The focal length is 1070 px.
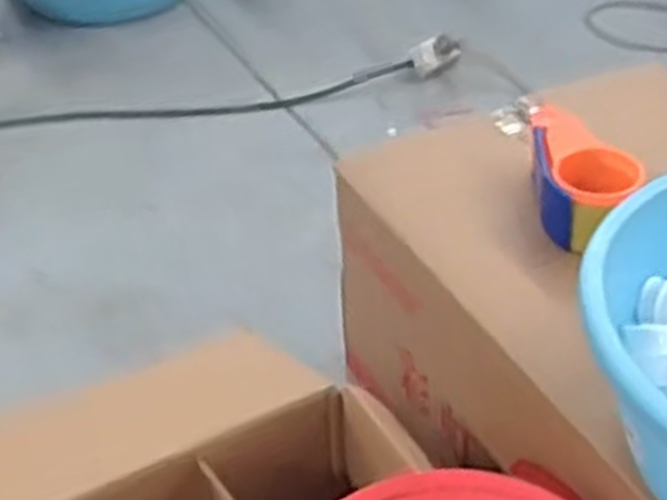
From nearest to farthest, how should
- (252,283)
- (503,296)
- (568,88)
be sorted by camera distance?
(503,296)
(568,88)
(252,283)

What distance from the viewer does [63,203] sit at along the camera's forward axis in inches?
59.88

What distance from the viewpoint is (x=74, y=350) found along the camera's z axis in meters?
1.31

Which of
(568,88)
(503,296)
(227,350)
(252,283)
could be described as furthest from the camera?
(252,283)

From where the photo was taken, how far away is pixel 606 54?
192.0 centimetres

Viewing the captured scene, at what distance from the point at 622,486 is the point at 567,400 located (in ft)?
0.26

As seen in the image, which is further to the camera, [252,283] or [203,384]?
[252,283]

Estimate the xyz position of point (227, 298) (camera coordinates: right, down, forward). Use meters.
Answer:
(-0.126, 0.059, 1.338)

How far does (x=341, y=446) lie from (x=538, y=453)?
168 mm

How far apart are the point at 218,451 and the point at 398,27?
1445mm

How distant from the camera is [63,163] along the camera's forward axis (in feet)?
5.20

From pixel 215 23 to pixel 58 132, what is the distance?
1.583ft

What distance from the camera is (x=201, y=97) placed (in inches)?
69.62

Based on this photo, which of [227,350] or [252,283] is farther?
[252,283]

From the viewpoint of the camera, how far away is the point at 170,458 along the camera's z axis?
81.6 centimetres

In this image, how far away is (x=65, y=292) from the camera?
1.40m

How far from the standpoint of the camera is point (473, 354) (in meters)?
0.87

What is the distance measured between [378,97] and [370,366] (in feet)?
2.58

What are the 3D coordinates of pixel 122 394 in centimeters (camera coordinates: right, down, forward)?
(-17.5, 12.2, 94.2)

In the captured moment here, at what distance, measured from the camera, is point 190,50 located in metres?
1.91

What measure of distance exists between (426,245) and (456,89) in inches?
35.72

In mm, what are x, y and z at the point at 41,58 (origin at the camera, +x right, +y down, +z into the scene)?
(-477, -319, 1876)
